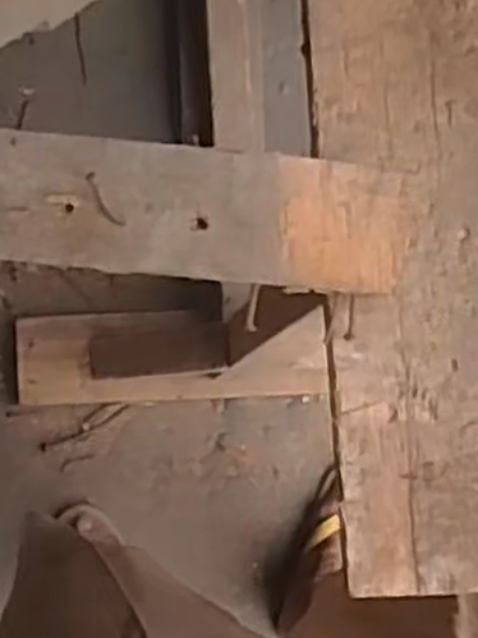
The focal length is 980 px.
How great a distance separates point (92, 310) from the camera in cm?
120.4

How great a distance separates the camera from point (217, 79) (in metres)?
1.158

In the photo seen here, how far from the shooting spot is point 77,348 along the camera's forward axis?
47.48 inches

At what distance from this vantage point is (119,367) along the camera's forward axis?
121.2 cm

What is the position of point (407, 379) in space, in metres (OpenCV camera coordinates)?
(0.080, 0.029, 0.470)

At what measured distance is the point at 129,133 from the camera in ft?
4.178

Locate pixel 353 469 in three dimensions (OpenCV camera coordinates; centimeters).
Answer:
(5.4, 7.2, 46.6)

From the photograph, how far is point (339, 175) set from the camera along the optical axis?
0.434 m

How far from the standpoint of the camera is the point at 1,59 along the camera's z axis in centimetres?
123.9

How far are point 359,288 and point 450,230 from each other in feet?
0.221

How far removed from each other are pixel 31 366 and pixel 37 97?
1.126ft

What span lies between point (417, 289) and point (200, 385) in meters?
0.777

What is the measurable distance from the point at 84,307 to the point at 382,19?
78.1 centimetres

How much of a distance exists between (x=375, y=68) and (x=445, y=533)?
0.736 ft

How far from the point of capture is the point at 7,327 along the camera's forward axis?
4.036ft

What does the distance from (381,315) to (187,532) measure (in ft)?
2.732

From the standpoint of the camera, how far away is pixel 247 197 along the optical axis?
1.418 feet

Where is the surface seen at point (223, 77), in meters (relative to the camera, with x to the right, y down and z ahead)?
(-0.019, -0.282, 1.156)
